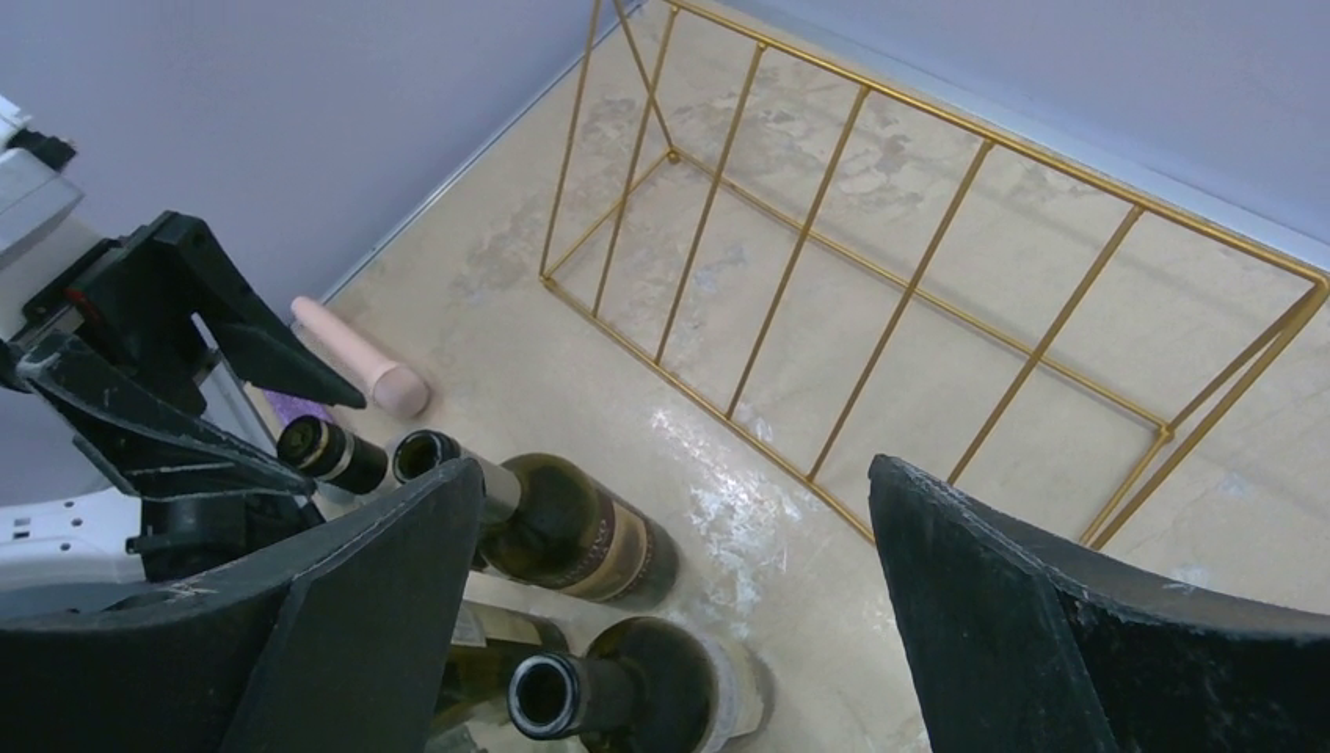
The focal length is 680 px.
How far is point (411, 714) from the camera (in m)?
0.10
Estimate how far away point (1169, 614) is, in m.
0.07
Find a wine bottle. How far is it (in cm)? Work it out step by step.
Position in the image: (570, 540)
Endpoints: (517, 579), (551, 455)
Apparent span = √((551 − 517)² + (579 − 455)²) = 129 px
Actual span ≈ 7.2 cm
Distance = focal length × actual span ÷ apparent span = 680 × 7.2 ÷ 129 = 38.0 cm
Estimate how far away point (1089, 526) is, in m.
0.47
